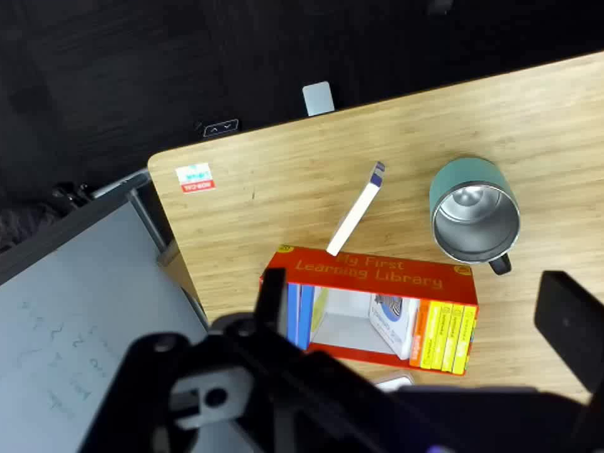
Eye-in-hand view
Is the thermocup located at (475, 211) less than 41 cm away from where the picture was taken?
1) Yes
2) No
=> 2
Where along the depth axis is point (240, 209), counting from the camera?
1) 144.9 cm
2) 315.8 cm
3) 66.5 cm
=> 3
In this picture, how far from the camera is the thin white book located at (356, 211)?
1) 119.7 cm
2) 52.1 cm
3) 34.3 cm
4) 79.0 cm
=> 2
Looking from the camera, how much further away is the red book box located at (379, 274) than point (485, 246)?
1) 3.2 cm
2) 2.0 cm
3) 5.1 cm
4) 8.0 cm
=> 4
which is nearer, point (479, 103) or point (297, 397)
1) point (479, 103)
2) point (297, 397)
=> 2
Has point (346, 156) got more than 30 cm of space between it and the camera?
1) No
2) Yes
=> 2
